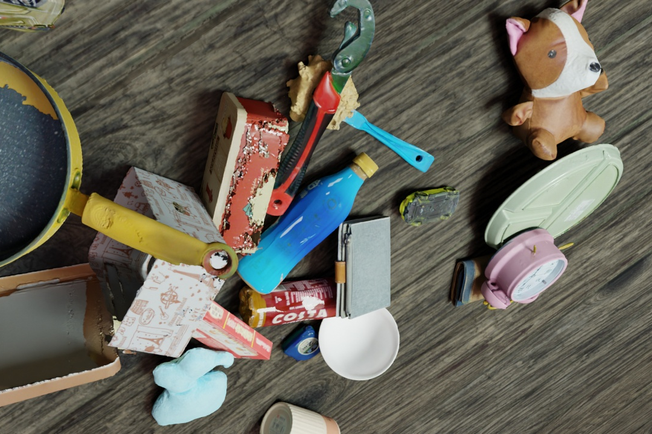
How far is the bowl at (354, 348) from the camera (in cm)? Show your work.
Endpoints: (318, 342), (399, 342)
Actual span ~ 12.3 cm
Apparent span = 399 - 318 = 81 px
Focal length ~ 550 px
Depth = focal length * actual span / apparent span = 550 * 12.3 / 81 = 83.5 cm
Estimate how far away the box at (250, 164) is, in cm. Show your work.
Endpoints: (271, 103), (234, 250)
Actual span ~ 17.1 cm
Apparent span = sqrt((271 - 234)**2 + (250 - 103)**2) = 152 px
Depth = focal length * actual span / apparent span = 550 * 17.1 / 152 = 61.9 cm
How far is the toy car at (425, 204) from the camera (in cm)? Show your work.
Endpoints: (399, 211), (459, 196)
Actual span ~ 8.8 cm
Apparent span = sqrt((459 - 399)**2 + (211 - 196)**2) = 62 px
Depth = focal length * actual span / apparent span = 550 * 8.8 / 62 = 78.1 cm
